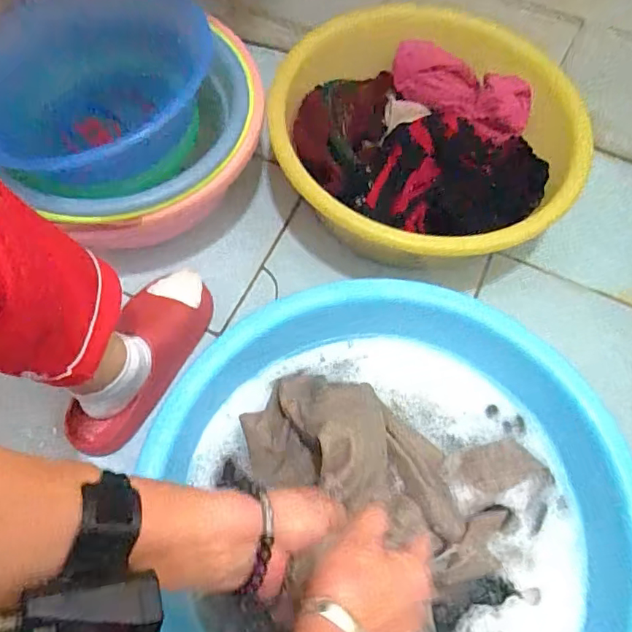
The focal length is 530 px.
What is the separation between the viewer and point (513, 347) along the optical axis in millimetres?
538

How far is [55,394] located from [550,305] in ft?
2.19

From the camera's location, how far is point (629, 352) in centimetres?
75.1

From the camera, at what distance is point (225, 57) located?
2.176 feet

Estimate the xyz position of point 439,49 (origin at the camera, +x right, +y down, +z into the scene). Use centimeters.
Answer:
(18.5, -39.9, 79.7)

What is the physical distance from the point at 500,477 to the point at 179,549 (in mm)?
339

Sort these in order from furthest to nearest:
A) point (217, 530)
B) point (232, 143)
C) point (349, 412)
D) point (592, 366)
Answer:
point (592, 366)
point (232, 143)
point (349, 412)
point (217, 530)

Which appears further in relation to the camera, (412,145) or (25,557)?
(412,145)

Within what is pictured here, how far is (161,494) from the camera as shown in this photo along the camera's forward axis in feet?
1.13

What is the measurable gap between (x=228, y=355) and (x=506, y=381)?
294 millimetres

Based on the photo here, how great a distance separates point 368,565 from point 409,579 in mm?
33

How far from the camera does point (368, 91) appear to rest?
0.81 meters

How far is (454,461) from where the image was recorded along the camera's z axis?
0.55 meters

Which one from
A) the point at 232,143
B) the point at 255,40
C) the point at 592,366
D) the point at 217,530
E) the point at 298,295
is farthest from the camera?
the point at 255,40

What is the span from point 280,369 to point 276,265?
0.26 metres

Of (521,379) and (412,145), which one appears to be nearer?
(521,379)

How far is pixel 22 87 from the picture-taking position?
695 mm

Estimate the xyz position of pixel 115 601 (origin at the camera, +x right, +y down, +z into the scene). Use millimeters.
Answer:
(-107, 152, 284)

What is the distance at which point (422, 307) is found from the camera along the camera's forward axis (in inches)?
21.38

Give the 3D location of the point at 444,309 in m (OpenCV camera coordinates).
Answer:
(0.130, -0.006, 0.540)

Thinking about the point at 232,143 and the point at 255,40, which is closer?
the point at 232,143

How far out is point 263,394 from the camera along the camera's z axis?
0.56m

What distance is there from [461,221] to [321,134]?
0.25 metres
